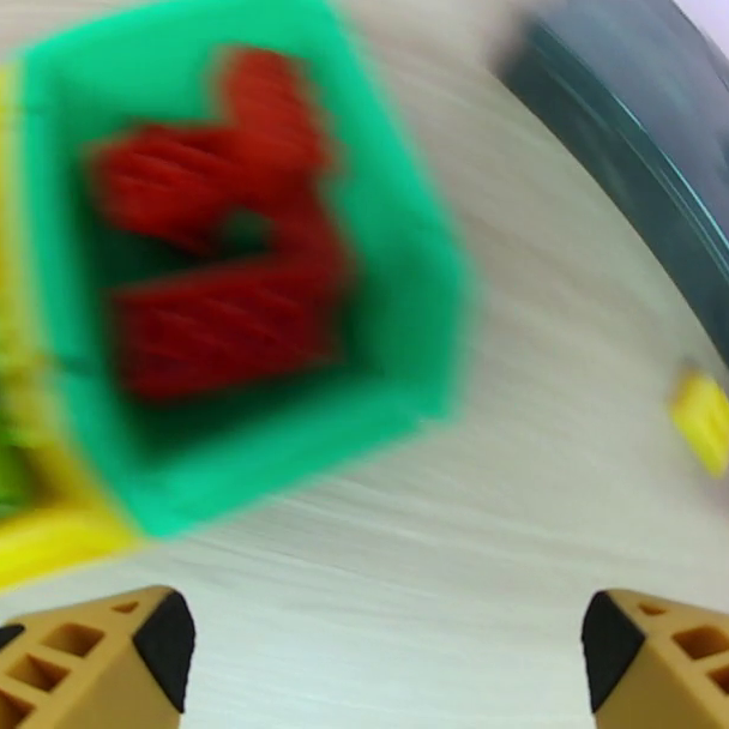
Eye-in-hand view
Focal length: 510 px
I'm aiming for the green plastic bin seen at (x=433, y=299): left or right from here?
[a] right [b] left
[a]
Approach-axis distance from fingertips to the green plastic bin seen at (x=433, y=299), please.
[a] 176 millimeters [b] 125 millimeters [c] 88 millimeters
[c]
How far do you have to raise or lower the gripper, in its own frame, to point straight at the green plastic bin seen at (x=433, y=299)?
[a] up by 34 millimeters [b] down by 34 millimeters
[a]
